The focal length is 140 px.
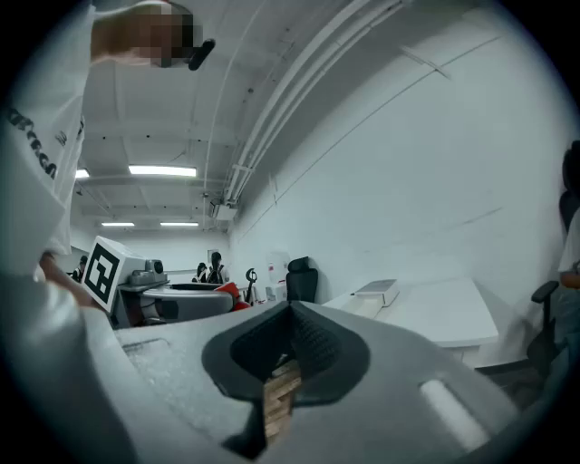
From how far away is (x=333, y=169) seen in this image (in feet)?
4.153

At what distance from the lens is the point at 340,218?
1222mm

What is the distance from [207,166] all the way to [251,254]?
7.553ft

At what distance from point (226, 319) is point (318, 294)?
152.1cm

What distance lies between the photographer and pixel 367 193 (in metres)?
1.006

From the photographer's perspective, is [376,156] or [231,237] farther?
[231,237]

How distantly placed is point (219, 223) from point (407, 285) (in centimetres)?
515.8

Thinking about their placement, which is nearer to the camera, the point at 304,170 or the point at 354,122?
the point at 354,122

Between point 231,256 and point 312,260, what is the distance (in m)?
3.953

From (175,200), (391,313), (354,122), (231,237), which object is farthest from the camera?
(231,237)

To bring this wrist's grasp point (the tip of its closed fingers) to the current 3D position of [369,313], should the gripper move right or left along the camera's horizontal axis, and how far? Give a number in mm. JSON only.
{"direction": "right", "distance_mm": 381}

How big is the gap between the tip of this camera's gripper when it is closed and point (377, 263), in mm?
1077

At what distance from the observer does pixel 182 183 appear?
2.746m

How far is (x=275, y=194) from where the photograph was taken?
2.156 m

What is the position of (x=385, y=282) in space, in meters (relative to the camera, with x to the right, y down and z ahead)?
(0.605, 0.327, 0.751)

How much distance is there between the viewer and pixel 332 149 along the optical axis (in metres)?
1.269

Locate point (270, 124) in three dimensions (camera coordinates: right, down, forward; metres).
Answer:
(-0.259, -1.318, 1.423)

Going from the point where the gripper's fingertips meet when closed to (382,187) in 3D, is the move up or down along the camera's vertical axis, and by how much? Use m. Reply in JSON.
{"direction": "up", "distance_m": 0.392}

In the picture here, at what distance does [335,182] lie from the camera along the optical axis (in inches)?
49.39

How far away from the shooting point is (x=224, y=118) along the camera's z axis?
72.25 inches

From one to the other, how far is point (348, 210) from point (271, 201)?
1.440 metres

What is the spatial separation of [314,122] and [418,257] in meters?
1.822

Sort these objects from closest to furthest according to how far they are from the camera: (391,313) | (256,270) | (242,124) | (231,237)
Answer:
(391,313) < (242,124) < (256,270) < (231,237)

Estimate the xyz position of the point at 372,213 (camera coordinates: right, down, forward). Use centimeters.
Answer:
(63.1, -14.3, 97.9)

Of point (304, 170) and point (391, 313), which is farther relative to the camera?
point (304, 170)

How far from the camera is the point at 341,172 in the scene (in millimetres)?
1199

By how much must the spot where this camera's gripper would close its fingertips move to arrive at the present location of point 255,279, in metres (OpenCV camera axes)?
(-0.470, 0.575, 1.598)
